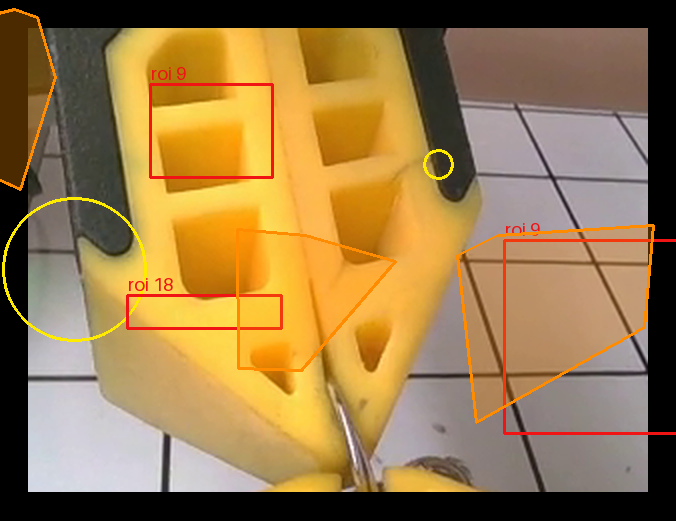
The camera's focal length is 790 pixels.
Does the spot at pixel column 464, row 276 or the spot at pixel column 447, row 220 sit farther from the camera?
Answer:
My answer is the spot at pixel column 464, row 276.
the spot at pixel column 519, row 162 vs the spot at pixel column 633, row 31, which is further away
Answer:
Probably the spot at pixel column 633, row 31.
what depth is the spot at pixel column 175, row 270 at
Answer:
91 mm.
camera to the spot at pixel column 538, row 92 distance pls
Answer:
791 mm.
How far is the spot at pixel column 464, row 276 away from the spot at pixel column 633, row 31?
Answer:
About 380 mm apart.
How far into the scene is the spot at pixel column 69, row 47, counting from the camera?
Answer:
94 mm from the camera.
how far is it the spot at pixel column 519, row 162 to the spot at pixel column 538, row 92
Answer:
About 170 mm, straight-line.
